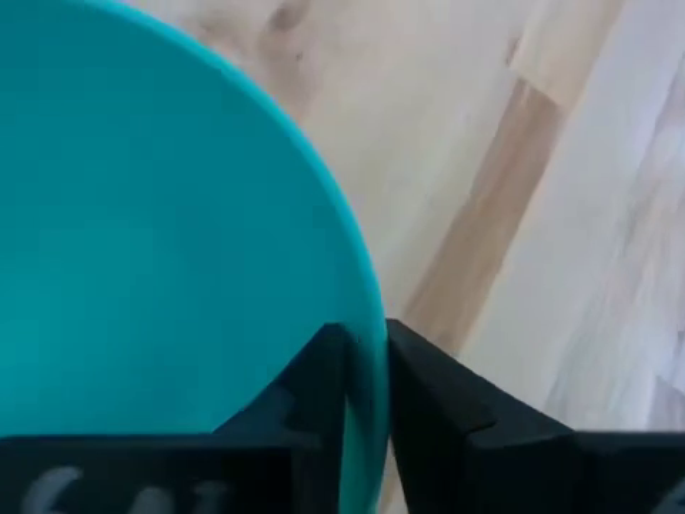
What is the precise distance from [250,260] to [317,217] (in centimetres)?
2.8

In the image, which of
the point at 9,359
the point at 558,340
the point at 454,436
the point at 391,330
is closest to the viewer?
the point at 454,436

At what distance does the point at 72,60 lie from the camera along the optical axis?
0.097m

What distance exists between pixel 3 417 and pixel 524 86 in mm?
234

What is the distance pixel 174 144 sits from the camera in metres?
0.110

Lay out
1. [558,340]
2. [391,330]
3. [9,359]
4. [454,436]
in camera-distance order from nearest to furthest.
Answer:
[454,436] → [391,330] → [9,359] → [558,340]

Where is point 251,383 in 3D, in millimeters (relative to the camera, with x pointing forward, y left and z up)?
(126, 25, -35)

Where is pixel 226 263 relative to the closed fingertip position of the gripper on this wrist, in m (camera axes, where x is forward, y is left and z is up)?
(0.013, 0.035, 0.018)

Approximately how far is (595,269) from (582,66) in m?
0.098

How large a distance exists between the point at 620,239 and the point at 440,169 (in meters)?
0.094

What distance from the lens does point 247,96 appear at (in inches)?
3.67

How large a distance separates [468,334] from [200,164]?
0.123m

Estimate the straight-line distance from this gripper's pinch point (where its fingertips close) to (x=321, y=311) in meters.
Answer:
0.012

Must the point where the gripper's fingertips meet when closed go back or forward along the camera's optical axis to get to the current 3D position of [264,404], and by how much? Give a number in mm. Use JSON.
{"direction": "back", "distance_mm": 44}

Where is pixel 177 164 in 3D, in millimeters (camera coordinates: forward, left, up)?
(114, 42, 23)

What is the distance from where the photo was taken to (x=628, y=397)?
204mm

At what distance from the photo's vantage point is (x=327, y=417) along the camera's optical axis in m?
0.063

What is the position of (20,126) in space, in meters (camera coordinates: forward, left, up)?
(0.107, 0.078, 0.032)

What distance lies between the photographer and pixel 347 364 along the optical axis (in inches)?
3.75

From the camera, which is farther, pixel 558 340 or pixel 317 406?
pixel 558 340

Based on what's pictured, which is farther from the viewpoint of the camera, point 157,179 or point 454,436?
point 157,179

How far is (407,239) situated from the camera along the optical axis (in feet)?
0.598

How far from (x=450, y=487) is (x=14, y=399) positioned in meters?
0.124

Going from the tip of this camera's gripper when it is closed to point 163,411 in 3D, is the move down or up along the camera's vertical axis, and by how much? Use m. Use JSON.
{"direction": "down", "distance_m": 0.025}

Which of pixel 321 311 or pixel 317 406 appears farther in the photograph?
pixel 321 311

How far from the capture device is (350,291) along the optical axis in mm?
99

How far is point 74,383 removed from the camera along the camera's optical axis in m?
0.130
